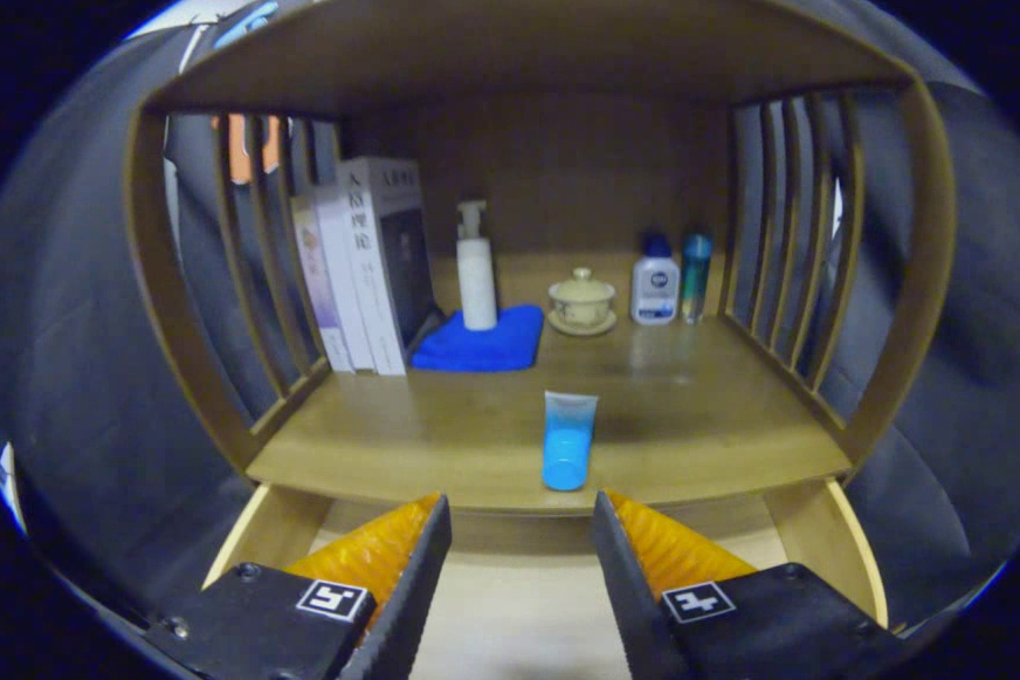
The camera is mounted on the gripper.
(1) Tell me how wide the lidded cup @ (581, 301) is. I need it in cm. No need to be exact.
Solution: About 8cm.
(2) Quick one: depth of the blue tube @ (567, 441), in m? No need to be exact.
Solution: About 0.26m.
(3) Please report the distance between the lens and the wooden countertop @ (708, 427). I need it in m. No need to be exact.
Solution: About 0.29m.
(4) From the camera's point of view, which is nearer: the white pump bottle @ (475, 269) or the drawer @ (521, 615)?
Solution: The drawer.
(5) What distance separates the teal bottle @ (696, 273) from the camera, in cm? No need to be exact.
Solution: About 47cm.
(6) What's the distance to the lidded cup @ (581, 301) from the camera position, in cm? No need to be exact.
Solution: About 44cm.
